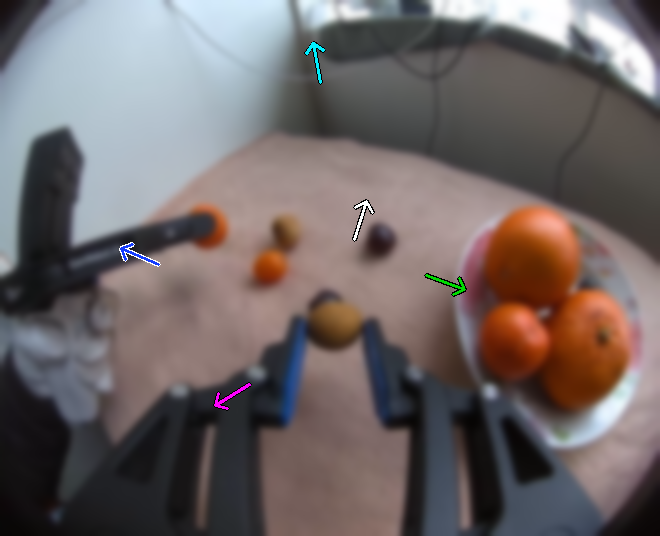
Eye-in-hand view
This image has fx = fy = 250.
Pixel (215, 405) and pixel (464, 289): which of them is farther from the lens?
Pixel (464, 289) is deeper.
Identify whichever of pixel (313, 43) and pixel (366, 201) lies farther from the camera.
It's pixel (313, 43).
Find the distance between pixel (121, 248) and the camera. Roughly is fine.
It's 10 cm away.
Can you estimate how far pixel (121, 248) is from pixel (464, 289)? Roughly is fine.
I'd say 20 cm.
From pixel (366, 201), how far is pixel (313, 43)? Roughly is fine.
Best guess: 39 cm.
